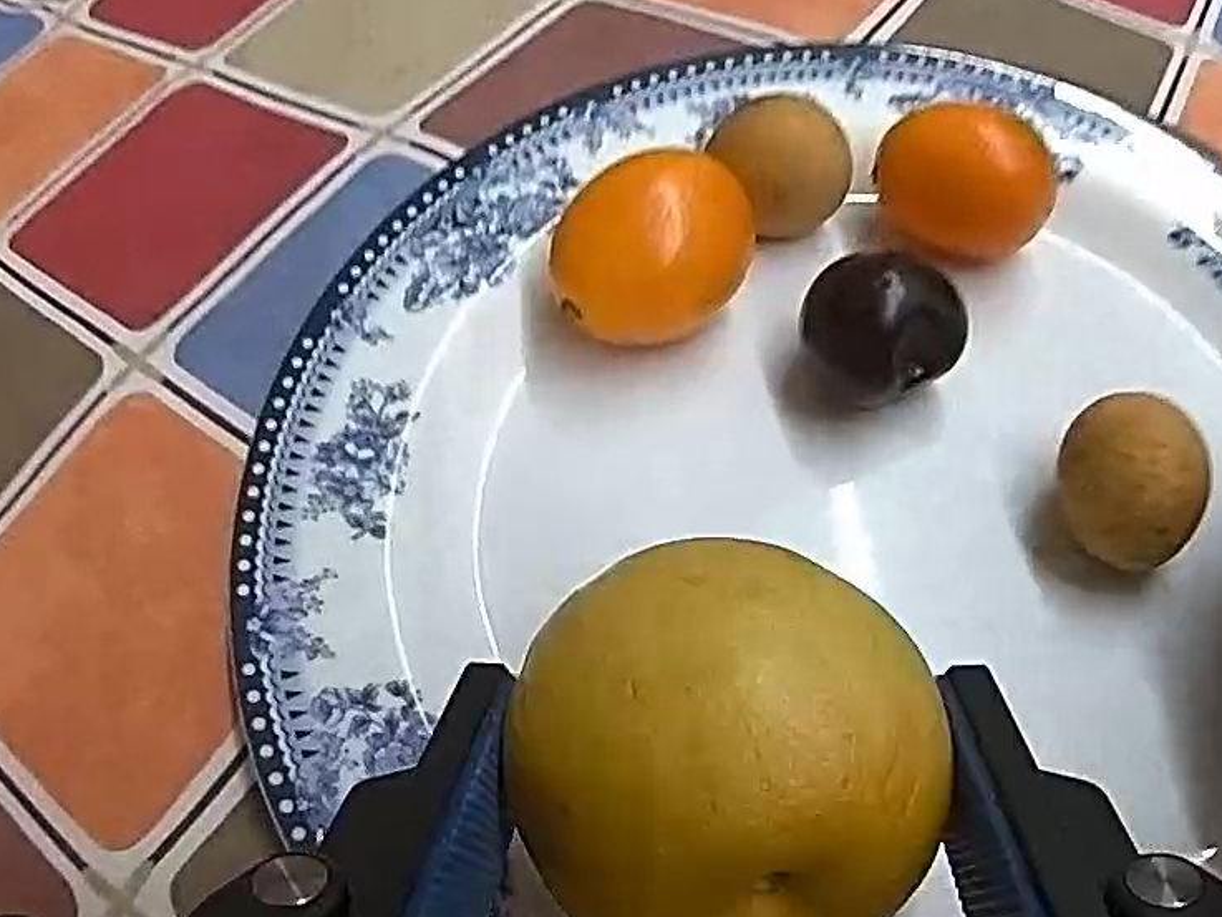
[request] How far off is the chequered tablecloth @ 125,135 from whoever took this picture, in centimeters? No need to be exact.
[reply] Approximately 22 cm
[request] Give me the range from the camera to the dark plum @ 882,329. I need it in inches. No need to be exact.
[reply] Approximately 6 in
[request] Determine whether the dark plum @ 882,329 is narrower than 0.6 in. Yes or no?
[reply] No
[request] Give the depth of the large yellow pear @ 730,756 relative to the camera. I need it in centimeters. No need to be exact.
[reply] Approximately 9 cm
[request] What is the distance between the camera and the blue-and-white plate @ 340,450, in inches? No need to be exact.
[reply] Approximately 6 in
